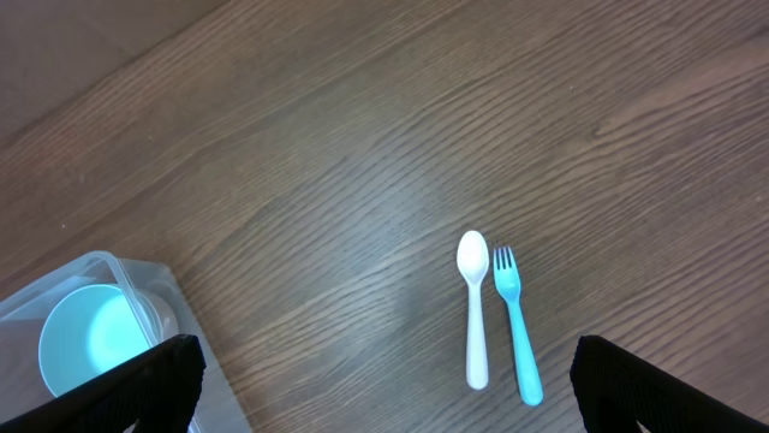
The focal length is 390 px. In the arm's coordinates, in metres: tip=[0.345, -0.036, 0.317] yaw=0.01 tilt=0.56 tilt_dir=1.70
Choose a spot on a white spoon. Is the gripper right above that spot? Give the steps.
White spoon: at (474, 251)
Going straight down, the gripper lands at: (405, 285)
Error right in the picture ≈ 0.071 m
Error up in the picture ≈ 0.035 m
Picture right, in the arm's axes = (cos(yaw), sin(yaw)) = (cos(0.01), sin(0.01)) = (1.000, 0.010)
Picture up, in the arm's axes = (-sin(yaw), cos(yaw)) = (-0.010, 1.000)
Move = error right × picture right + error up × picture up = 0.071 × (1.000, 0.010) + 0.035 × (-0.010, 1.000) = (0.071, 0.036) m
Goal = tip + move = (0.345, -0.036) + (0.071, 0.036) = (0.416, 0.000) m
Distance to move = √(0.071² + 0.036²) = 0.080 m
Lined up (within 0.02 m)? 0.080 ≥ 0.02, so no
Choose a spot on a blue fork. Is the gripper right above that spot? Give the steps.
Blue fork: at (506, 270)
Going straight down, the gripper lands at: (405, 285)
Error right in the picture ≈ 0.104 m
Error up in the picture ≈ 0.017 m
Picture right, in the arm's axes = (cos(yaw), sin(yaw)) = (cos(0.01), sin(0.01)) = (1.000, 0.010)
Picture up, in the arm's axes = (-sin(yaw), cos(yaw)) = (-0.010, 1.000)
Move = error right × picture right + error up × picture up = 0.104 × (1.000, 0.010) + 0.017 × (-0.010, 1.000) = (0.104, 0.018) m
Goal = tip + move = (0.345, -0.036) + (0.104, 0.018) = (0.449, -0.018) m
Distance to move = √(0.104² + 0.018²) = 0.106 m
Lined up (within 0.02 m)? 0.106 ≥ 0.02, so no
